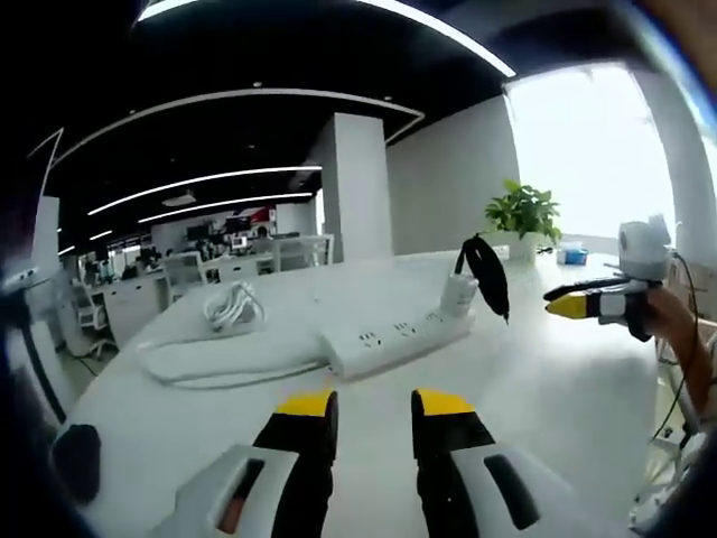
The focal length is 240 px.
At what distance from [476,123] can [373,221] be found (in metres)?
1.878

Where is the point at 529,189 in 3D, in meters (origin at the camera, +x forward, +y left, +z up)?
(0.839, -0.731, 0.414)

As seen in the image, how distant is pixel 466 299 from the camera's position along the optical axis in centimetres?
28.0

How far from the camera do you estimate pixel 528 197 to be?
816 millimetres

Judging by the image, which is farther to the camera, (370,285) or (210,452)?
(370,285)

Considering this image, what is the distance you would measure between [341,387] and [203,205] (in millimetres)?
5577

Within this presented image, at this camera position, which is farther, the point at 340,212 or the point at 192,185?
the point at 192,185

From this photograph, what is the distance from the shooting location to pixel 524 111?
1583mm

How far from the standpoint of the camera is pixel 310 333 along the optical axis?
1.083ft

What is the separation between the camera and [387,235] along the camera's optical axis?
10.462 ft

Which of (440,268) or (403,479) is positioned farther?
(440,268)

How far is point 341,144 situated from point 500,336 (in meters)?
3.065

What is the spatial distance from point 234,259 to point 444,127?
3.044 metres

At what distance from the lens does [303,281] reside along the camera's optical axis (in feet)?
2.377

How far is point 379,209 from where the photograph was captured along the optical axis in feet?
10.069

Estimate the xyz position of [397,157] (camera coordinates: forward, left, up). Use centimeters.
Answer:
(361.7, -48.4, 209.4)

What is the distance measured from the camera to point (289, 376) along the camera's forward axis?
0.726 ft
